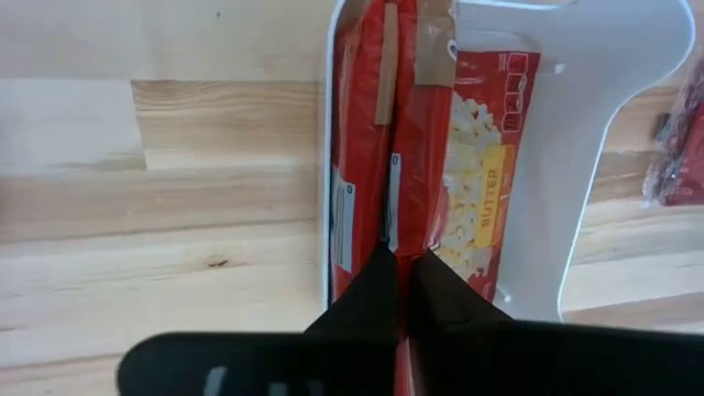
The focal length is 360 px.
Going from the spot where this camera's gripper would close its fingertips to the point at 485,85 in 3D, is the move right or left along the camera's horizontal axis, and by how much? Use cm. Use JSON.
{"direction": "right", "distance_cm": 5.4}

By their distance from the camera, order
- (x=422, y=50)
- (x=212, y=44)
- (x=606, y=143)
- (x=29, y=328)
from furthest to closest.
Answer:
(x=606, y=143) → (x=29, y=328) → (x=212, y=44) → (x=422, y=50)

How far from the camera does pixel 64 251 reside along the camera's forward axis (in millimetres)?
185

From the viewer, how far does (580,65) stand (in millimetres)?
188

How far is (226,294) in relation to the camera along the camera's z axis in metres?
0.215

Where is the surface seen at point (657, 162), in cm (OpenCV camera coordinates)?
(21.4, -2.8, 25.2)

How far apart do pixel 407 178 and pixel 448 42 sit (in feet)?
0.116

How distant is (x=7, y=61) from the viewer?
0.154 meters

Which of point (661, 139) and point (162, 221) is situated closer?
point (162, 221)

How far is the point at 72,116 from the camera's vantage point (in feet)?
0.543

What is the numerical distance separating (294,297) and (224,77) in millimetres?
135

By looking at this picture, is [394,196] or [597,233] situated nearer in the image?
[394,196]

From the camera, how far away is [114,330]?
0.206 meters

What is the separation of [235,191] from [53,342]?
13.6 centimetres

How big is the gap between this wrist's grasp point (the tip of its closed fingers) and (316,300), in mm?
135

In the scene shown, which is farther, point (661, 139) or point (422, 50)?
point (661, 139)

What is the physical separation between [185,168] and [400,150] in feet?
0.445

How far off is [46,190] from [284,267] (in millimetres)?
126

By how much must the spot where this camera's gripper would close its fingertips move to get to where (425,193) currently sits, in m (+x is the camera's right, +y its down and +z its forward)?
(0.007, -0.021, -0.016)

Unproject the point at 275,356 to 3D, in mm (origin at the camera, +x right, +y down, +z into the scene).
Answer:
(-8, 15, 34)

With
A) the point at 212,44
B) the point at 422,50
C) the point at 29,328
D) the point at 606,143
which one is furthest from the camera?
the point at 606,143

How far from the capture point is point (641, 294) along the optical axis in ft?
0.986

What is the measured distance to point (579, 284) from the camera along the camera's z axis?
0.280m

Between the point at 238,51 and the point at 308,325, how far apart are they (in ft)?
0.555

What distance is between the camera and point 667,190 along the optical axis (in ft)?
0.856

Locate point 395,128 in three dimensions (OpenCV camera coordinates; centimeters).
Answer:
(1.0, -1.9, 9.4)

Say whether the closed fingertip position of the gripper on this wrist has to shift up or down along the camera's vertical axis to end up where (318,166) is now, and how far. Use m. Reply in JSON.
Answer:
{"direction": "up", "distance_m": 0.038}
